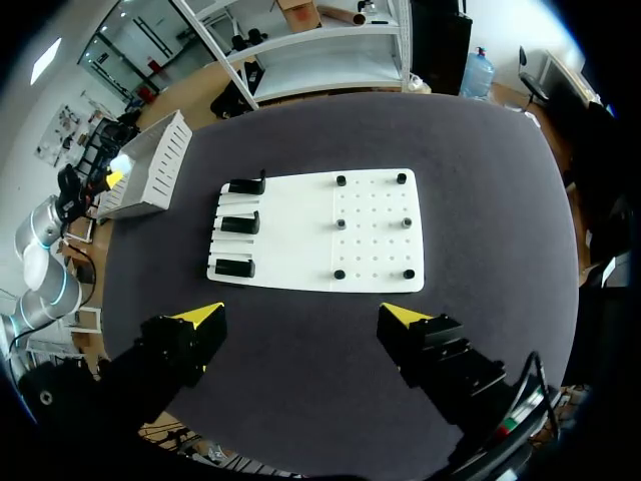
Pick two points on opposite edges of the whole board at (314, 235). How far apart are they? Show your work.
Actual size ≈ 15.8 cm
Edges: (314, 173), (314, 291)
Size in pixels = 291 - 173 = 118 px
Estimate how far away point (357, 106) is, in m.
0.32
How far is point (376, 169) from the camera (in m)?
0.27
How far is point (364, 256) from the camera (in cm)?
24.2
